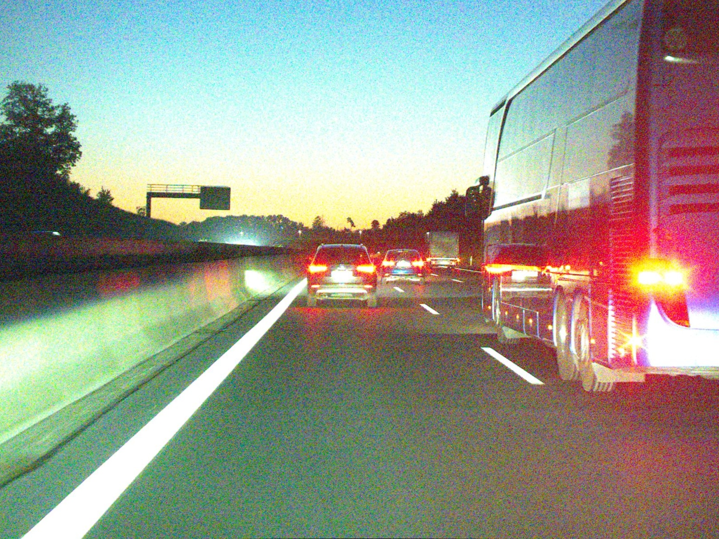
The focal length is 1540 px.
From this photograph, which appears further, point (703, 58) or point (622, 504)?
point (703, 58)

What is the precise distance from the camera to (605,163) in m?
15.5

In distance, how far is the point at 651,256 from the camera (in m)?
13.2

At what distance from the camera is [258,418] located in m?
13.2

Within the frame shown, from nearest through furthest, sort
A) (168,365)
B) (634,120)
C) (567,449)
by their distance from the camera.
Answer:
1. (567,449)
2. (634,120)
3. (168,365)

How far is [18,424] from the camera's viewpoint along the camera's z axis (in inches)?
471

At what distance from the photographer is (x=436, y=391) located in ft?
52.4

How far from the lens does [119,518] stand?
841cm

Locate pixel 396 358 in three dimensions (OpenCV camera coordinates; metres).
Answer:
(0.48, 1.15, 20.19)

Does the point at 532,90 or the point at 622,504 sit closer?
the point at 622,504

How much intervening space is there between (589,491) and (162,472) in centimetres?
276

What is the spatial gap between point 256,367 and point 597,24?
5.87 meters

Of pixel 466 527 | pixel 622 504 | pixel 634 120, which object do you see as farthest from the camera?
pixel 634 120

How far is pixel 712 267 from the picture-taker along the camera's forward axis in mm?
11856

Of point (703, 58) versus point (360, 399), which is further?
point (360, 399)

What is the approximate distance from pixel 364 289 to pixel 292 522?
28070mm

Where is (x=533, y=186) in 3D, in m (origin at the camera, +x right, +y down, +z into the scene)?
(2.39, -1.14, 21.18)

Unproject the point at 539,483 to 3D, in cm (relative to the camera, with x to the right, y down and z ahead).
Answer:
(116, 136, 988)

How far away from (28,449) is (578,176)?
311 inches

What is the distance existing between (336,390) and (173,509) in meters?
7.38

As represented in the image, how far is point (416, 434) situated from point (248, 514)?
3703mm

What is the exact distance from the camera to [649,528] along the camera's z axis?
8.33 meters

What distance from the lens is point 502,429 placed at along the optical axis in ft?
41.1
